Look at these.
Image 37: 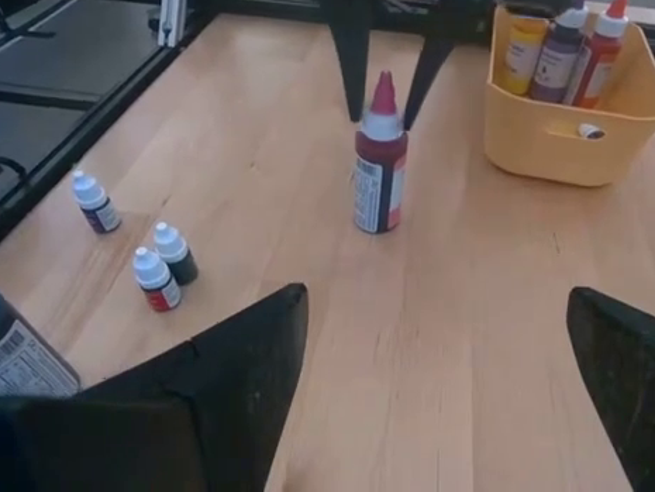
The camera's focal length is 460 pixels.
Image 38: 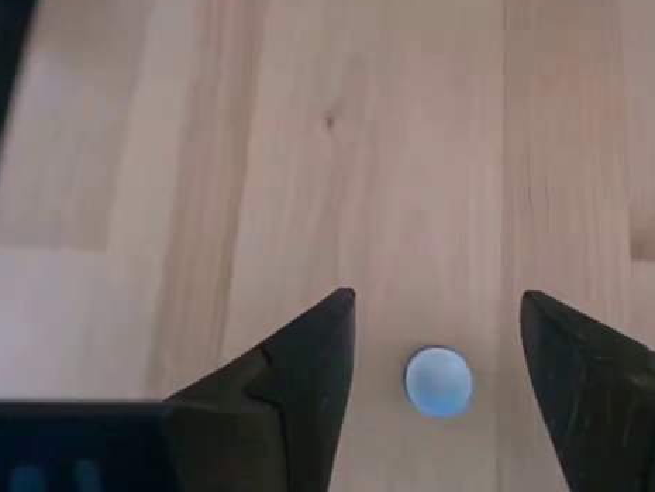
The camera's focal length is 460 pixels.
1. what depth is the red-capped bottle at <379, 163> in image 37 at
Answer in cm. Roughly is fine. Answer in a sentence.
The camera sees the red-capped bottle at <379, 163> in image 37 at a depth of 30 cm.
